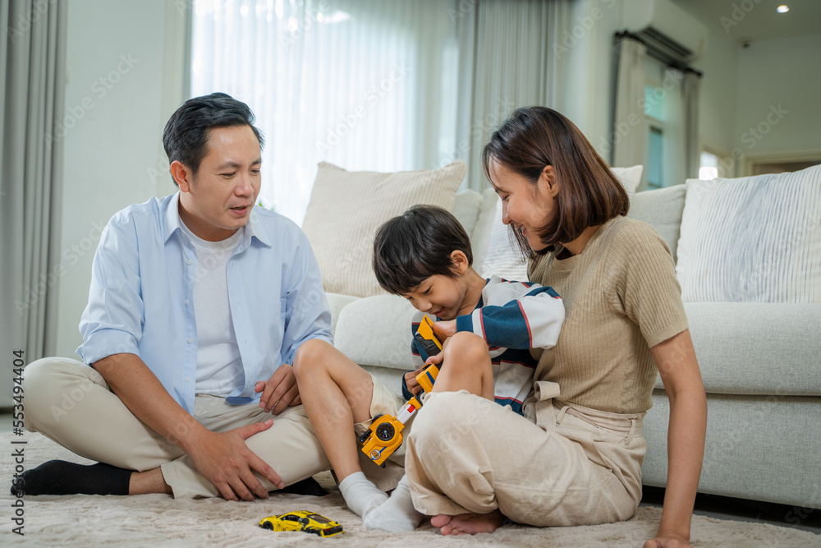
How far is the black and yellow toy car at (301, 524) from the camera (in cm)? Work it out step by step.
Edge pixels: (260, 519), (343, 529)
True size ≈ 13.2 cm
Size in pixels = √((343 - 260)² + (529 - 519)²) = 84 px
Focal length ≈ 670 px
Depth = focal length · true size / size in pixels = 670 · 13.2 / 84 = 105.3 cm
